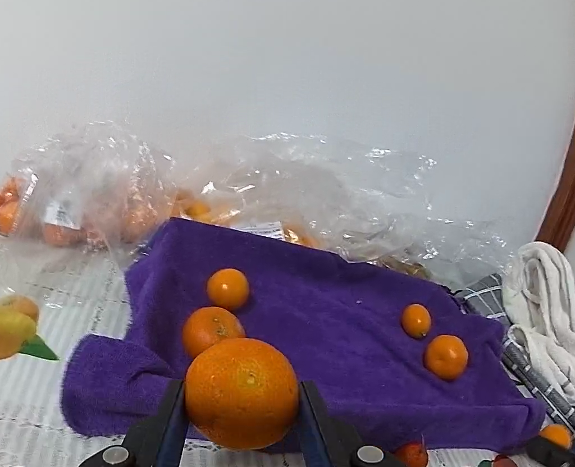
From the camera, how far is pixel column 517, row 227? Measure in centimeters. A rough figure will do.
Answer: 60 centimeters
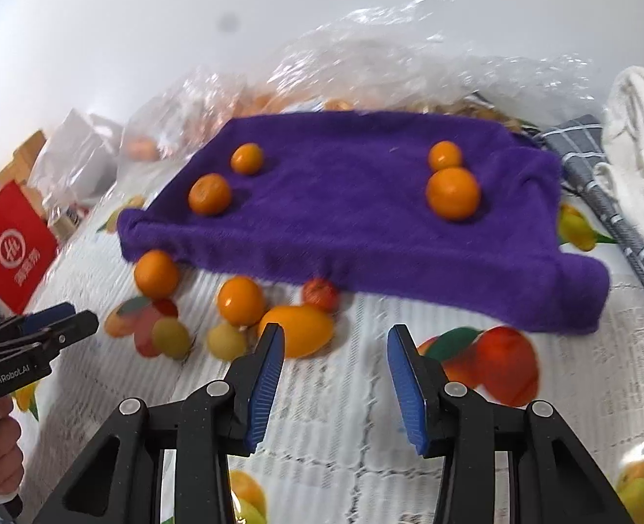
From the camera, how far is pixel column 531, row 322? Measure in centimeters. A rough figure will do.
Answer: 15 centimeters
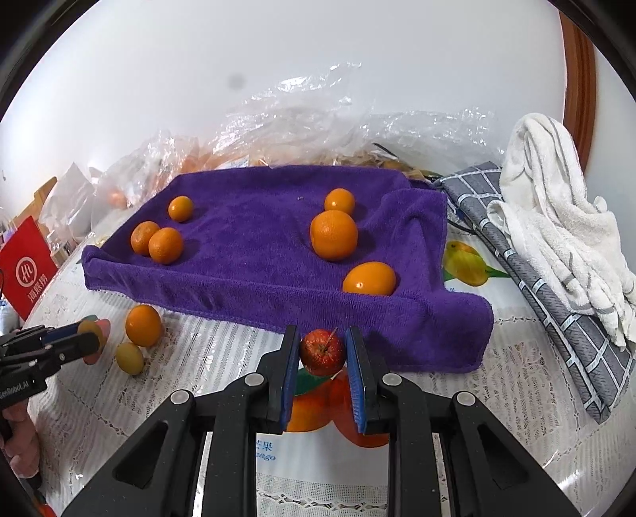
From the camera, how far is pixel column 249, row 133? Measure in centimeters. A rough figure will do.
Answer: 33 centimeters
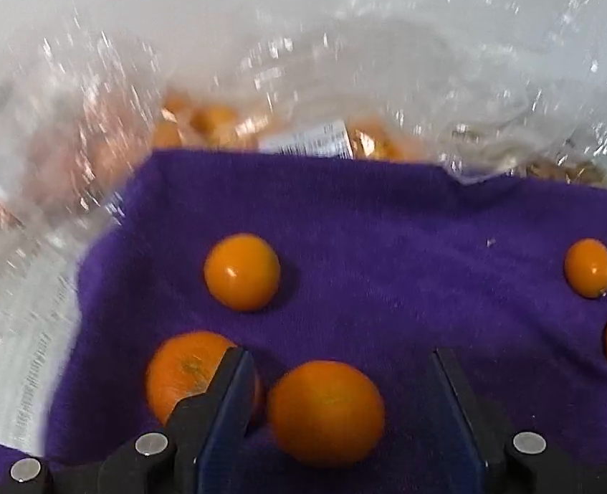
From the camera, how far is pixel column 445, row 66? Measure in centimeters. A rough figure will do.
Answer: 29 centimeters
